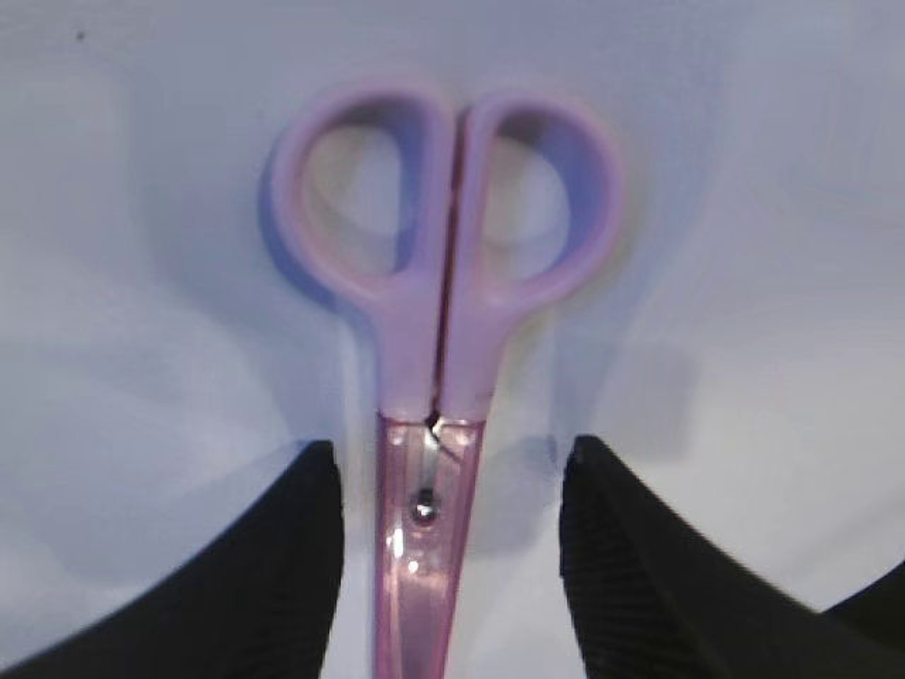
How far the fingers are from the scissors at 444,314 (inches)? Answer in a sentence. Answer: The separation between the fingertips and the scissors at 444,314 measures 1.0 in.
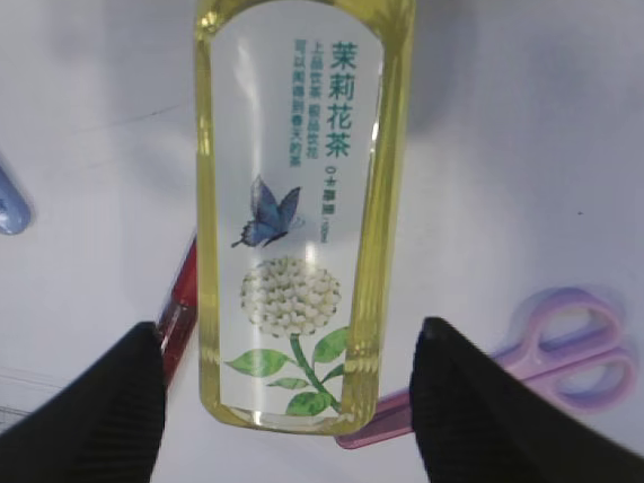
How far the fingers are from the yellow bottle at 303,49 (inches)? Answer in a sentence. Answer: The separation between the fingertips and the yellow bottle at 303,49 measures 2.7 in.
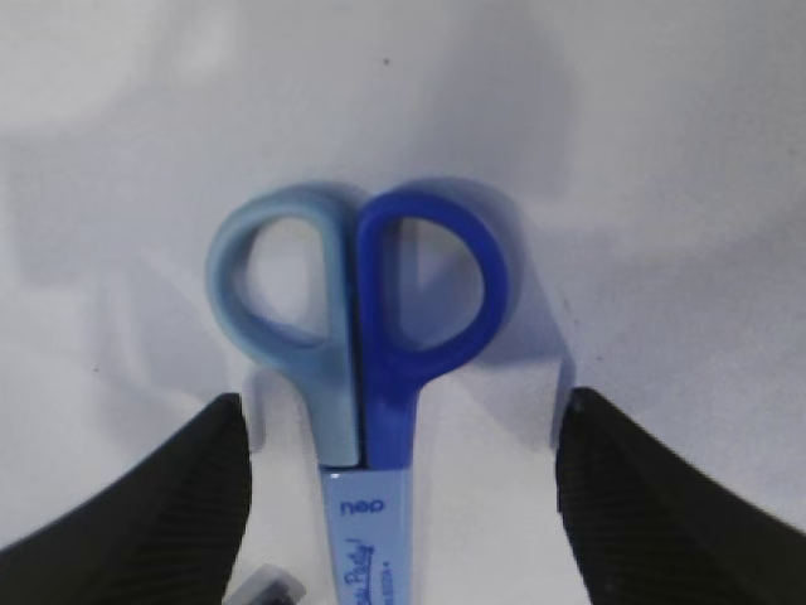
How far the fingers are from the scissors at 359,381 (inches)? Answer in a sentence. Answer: The separation between the fingertips and the scissors at 359,381 measures 0.5 in.
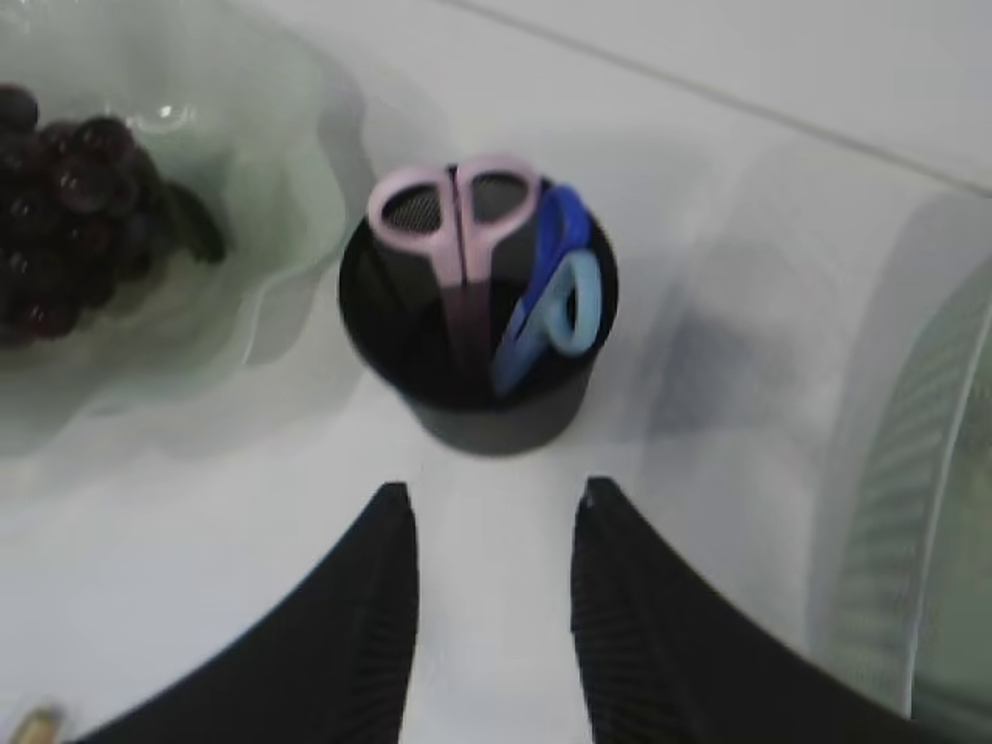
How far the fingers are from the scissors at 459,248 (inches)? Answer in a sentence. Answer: The separation between the fingertips and the scissors at 459,248 measures 5.3 in.
